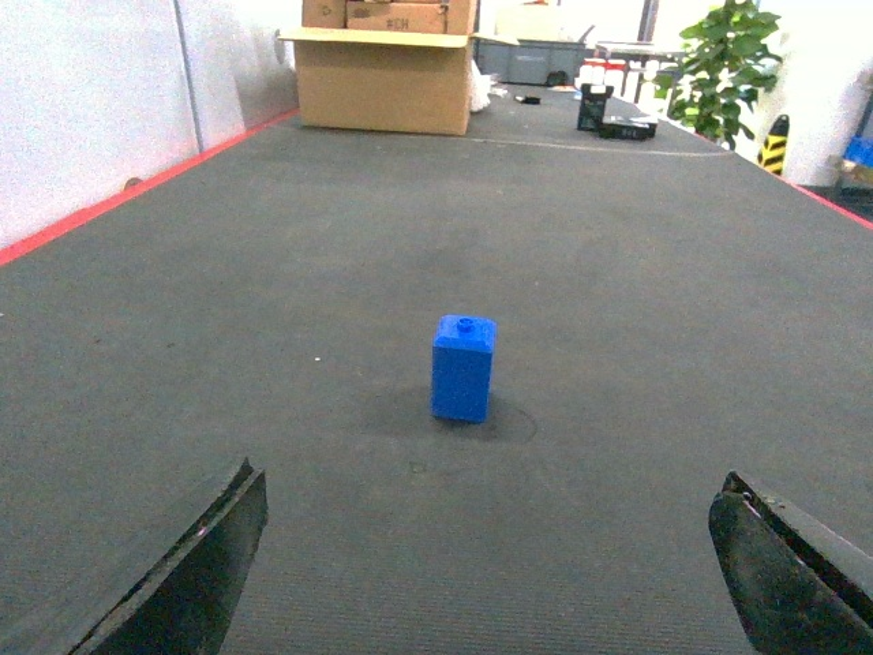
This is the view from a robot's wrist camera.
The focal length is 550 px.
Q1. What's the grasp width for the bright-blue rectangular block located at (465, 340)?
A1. 0.043 metres

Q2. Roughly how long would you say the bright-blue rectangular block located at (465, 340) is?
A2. 0.081 metres

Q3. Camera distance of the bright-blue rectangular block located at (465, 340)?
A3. 0.411 metres

